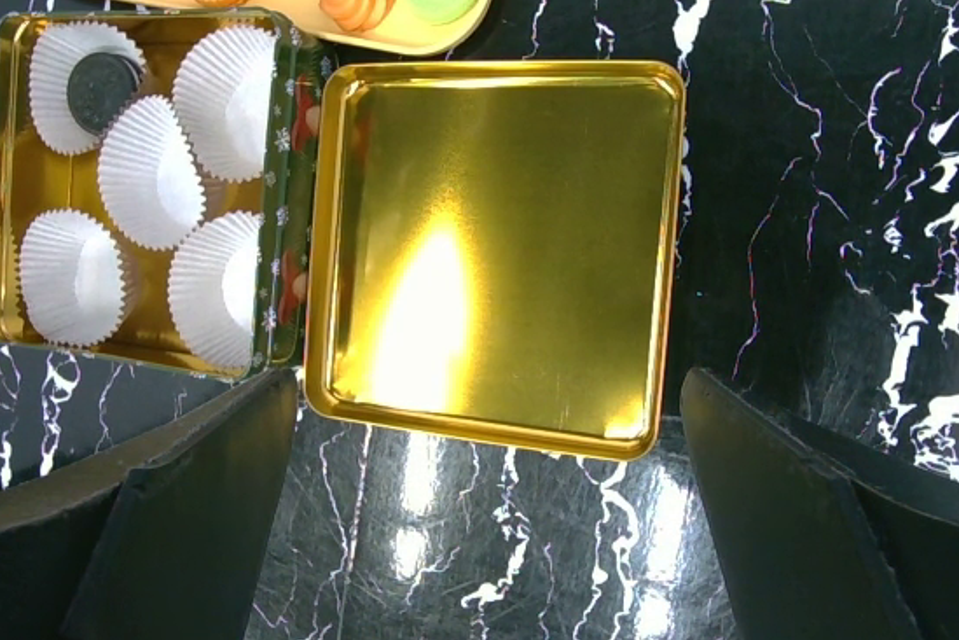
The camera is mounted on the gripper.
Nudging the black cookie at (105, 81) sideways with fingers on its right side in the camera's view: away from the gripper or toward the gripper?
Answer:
Away from the gripper
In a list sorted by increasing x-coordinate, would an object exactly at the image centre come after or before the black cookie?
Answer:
After
